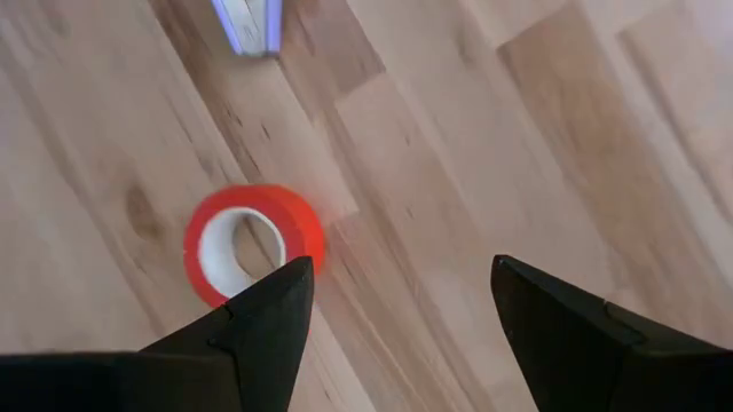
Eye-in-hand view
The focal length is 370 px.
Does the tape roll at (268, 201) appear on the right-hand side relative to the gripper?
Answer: No
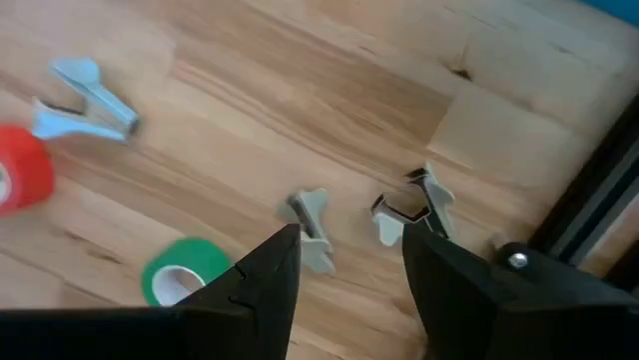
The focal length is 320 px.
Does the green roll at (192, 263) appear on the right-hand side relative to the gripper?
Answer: No
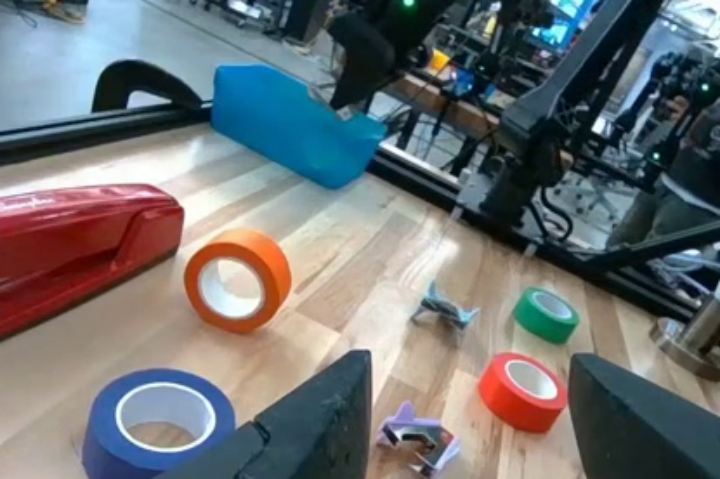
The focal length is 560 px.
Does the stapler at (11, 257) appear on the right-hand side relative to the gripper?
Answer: No
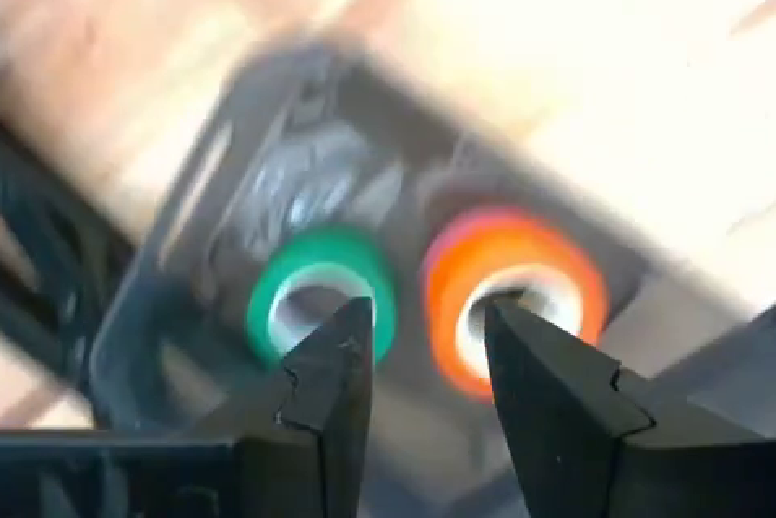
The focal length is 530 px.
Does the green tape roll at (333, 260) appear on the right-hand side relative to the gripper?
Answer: No
